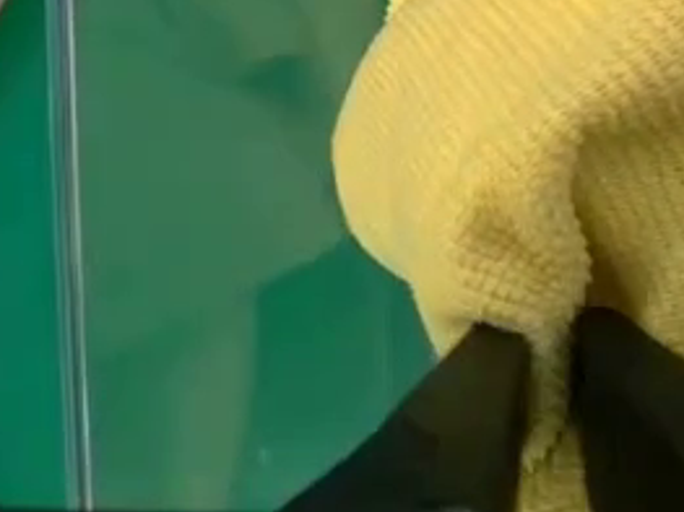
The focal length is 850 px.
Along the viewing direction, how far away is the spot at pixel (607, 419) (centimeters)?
8.4 cm.
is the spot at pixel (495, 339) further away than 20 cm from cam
No
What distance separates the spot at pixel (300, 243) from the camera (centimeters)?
The camera is 22.2 cm from the spot at pixel (300, 243).
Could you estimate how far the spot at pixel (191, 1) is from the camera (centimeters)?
Looks like 22.8 cm.
